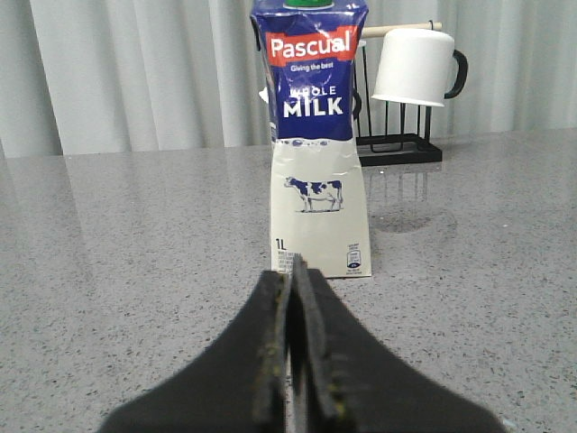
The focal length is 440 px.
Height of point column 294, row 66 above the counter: 15.6cm.
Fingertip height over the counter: 10.2cm.
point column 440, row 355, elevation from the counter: 0.0cm.
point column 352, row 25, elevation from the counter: 17.7cm.
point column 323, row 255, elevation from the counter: 2.3cm.
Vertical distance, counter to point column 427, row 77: 11.8cm.
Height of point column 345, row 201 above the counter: 6.6cm.
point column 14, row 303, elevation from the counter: 0.0cm.
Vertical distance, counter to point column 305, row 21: 18.1cm.
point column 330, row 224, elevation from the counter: 5.0cm.
